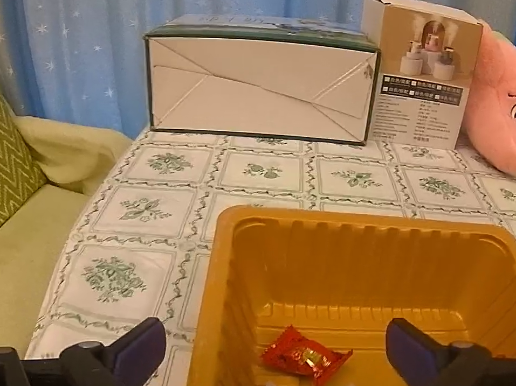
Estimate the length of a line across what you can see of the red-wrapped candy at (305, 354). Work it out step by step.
Actual span ≈ 2.5 cm
Endpoints: (296, 376), (312, 339)
Span in the image = √((312 − 296)² + (376 − 339)²) = 40 px
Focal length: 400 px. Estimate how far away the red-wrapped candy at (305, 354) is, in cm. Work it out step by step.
Distance = focal length × actual span ÷ span in the image = 400 × 2.5 ÷ 40 = 25.0 cm
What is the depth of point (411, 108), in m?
0.48
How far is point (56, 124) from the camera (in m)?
0.93
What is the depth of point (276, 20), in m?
0.54
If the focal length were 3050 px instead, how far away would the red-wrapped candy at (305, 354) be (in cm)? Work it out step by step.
Distance = focal length × actual span ÷ span in the image = 3050 × 2.5 ÷ 40 = 190.6 cm
